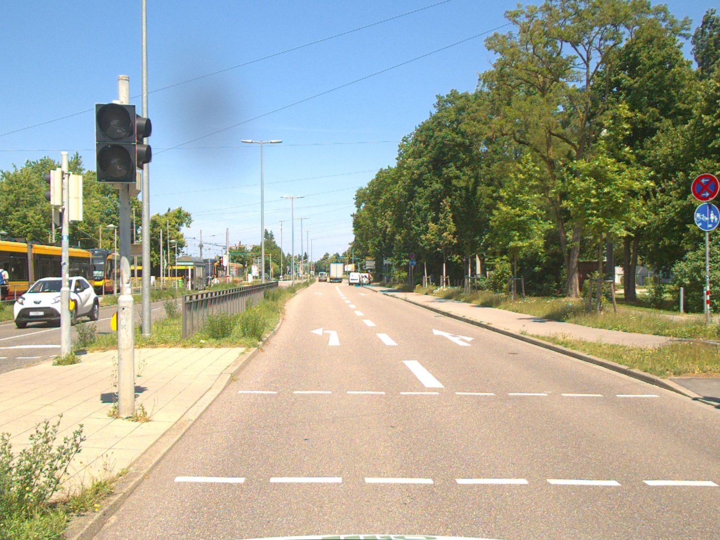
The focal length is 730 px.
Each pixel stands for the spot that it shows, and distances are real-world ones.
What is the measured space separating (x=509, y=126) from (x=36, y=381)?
1177 inches

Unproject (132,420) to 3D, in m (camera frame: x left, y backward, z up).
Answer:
(2.27, -7.20, -1.44)

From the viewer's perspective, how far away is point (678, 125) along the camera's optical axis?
36532mm

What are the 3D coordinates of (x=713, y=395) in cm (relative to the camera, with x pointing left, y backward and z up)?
(-450, -939, -152)

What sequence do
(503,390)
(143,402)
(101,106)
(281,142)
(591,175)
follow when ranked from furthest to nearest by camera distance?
(281,142), (591,175), (503,390), (143,402), (101,106)

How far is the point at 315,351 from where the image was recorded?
1447cm

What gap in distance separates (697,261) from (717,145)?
5.66m

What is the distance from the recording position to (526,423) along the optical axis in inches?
300

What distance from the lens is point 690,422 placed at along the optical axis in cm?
775

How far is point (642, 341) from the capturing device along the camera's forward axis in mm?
15476

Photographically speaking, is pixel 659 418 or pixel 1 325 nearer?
pixel 659 418

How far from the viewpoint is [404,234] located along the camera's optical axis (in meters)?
70.7

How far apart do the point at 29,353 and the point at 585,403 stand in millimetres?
11146

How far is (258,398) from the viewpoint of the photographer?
891cm

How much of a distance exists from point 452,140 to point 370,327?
39.7m

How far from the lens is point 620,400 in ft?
30.1

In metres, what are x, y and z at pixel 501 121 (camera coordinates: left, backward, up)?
(-6.73, -34.74, 6.75)

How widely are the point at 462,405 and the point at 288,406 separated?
2057 mm

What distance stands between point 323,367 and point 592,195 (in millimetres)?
12232

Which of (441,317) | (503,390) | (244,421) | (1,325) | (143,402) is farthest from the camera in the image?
(441,317)

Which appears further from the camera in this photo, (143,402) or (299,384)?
(299,384)

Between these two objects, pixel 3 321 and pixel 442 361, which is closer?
pixel 442 361

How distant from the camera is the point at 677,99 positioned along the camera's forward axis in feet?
120
